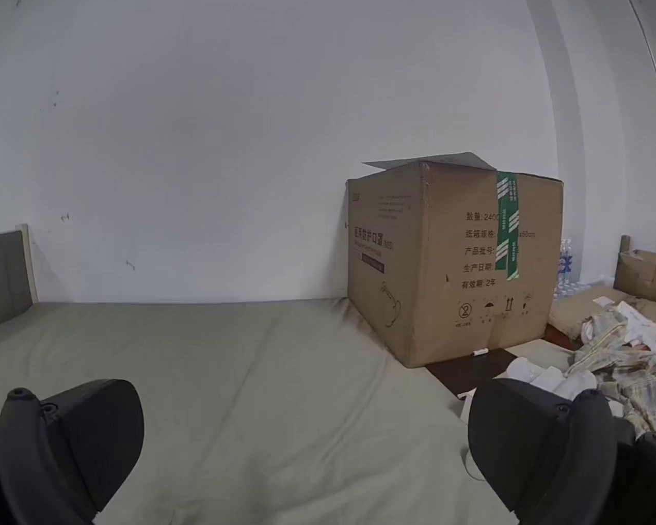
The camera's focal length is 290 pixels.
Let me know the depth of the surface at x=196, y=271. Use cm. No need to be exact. Approx. 112cm
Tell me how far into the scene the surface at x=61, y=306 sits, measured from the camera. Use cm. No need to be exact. Approx. 92cm
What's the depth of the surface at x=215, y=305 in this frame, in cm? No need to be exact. Approx. 111cm
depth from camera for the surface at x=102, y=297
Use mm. Approx. 1038mm
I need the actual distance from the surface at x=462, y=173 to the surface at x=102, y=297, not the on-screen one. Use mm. Approx. 1427mm
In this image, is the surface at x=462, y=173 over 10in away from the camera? Yes
